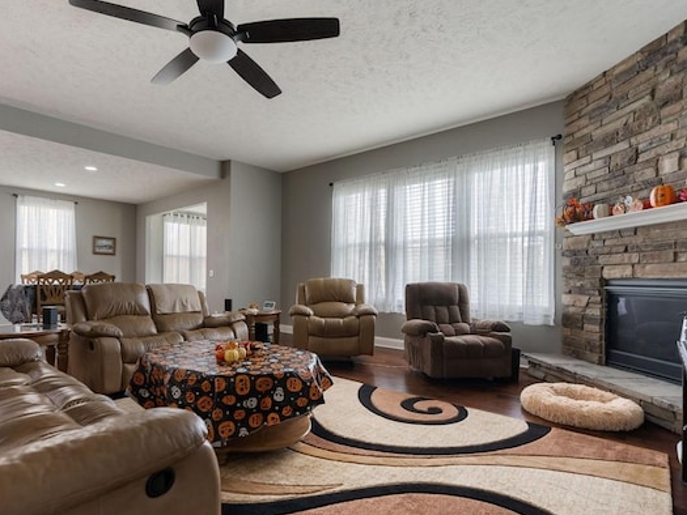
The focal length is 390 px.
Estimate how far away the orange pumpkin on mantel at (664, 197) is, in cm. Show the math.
Edges: (649, 196), (676, 196)
True size ≈ 20.1 cm
Size in pixels = 676 - 649 = 27 px
Depth = focal length × true size / size in pixels = 390 × 20.1 / 27 = 290.3 cm
